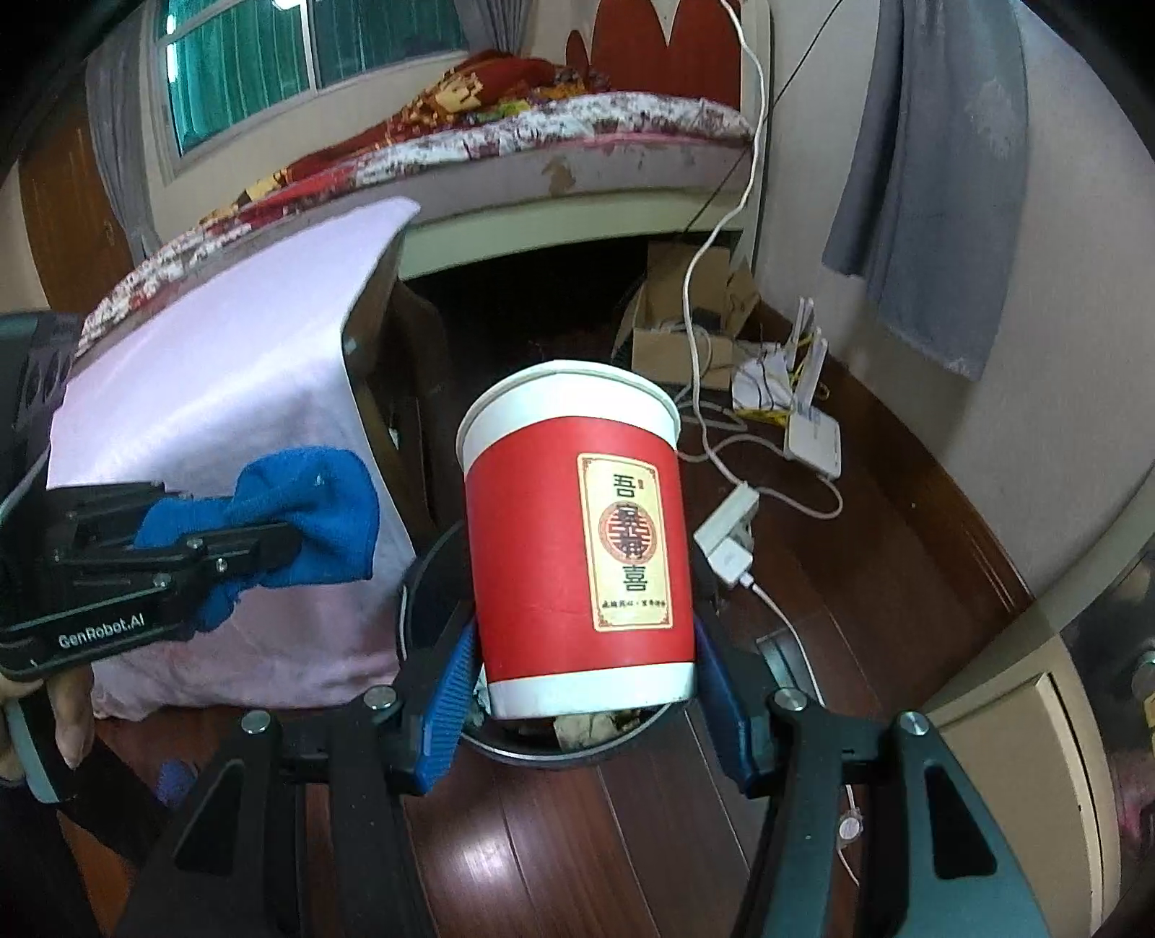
### Depth comparison between the red paper cup and the router: which is farther? Answer in a sentence.
Of the pair the red paper cup and the router, the one farther out is the router.

### In the actual world, the red paper cup located at (578, 535) is how far from the bed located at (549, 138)? No need to be exact. Answer in a sentence.
The red paper cup and the bed are 826 mm apart.

### The power strip located at (730, 542) and the router located at (816, 434): distance? No need to be exact. Answer in a sentence.
The estimated distance from the router to the power strip is 315 mm.

### Work out which of the power strip and the trash bin is closer to the camera. Answer in a sentence.
Weighing the power strip against the trash bin for camera distance, the nearer is the trash bin.

